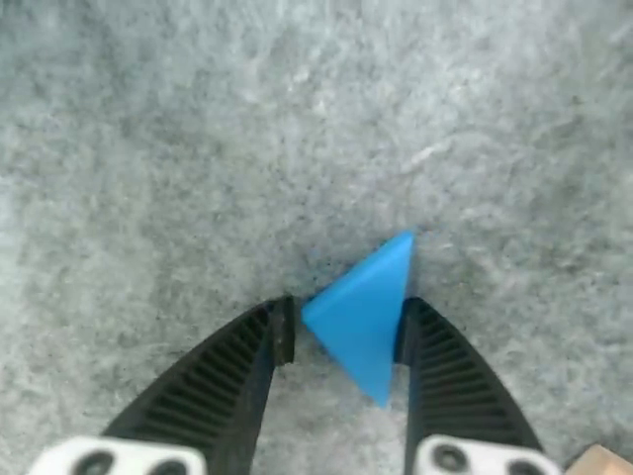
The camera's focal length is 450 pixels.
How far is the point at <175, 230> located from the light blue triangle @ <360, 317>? Approximately 5.4 centimeters.
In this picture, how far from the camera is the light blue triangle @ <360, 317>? Approximately 11.3 centimeters.
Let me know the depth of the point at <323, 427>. Approximately 13.5 centimeters.
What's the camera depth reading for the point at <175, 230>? Approximately 12.2 centimeters.
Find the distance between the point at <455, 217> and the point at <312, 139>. Approximately 4.2 centimeters.
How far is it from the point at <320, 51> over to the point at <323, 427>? Approximately 10.5 centimeters.
